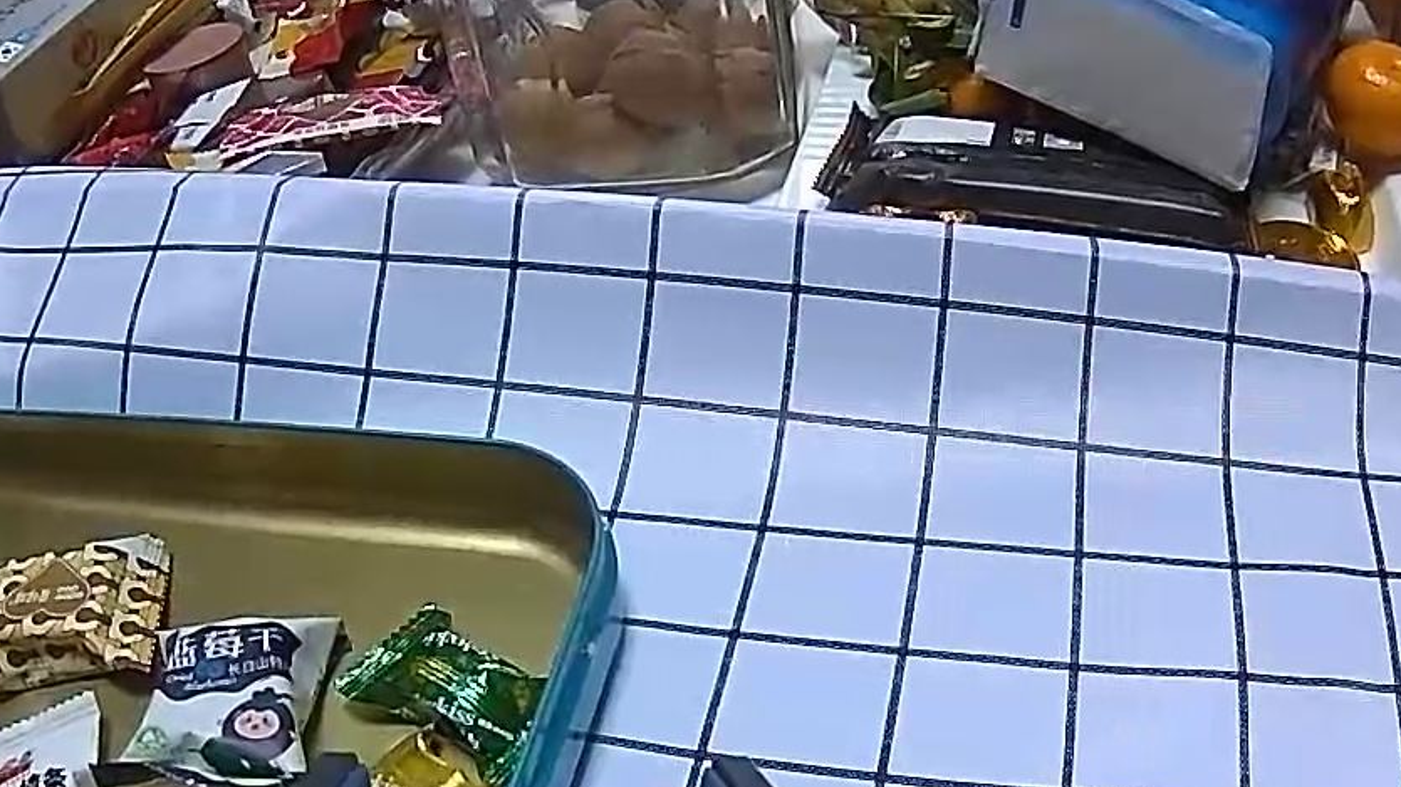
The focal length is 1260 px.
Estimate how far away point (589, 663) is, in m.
0.275
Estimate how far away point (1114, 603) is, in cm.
28.2
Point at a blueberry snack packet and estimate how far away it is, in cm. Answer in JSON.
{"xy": [235, 690], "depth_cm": 28.8}
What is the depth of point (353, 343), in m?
0.377
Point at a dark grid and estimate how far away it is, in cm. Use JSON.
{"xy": [1056, 552], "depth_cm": 29.7}
